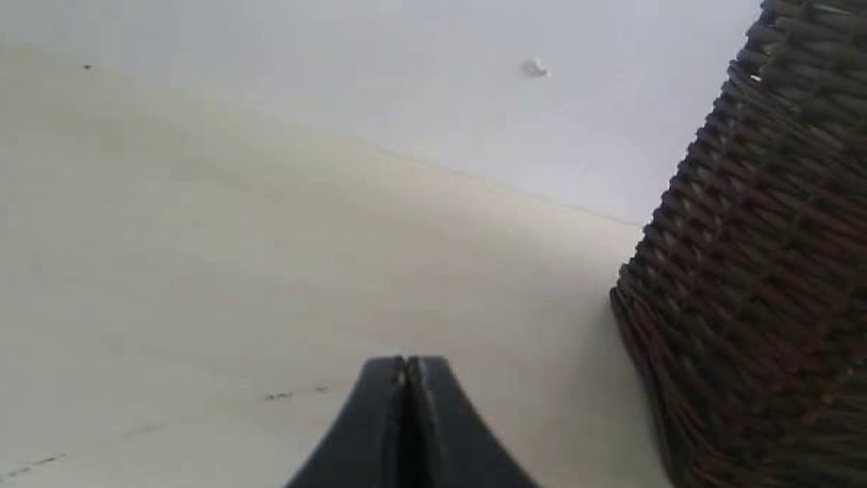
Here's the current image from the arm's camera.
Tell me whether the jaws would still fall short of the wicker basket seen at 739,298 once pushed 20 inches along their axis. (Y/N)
N.
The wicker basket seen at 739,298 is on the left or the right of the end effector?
right
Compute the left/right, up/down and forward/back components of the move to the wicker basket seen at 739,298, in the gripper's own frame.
Right 7.0 inches, down 4.0 inches, forward 9.5 inches.
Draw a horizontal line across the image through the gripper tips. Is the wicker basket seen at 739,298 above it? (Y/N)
Y.
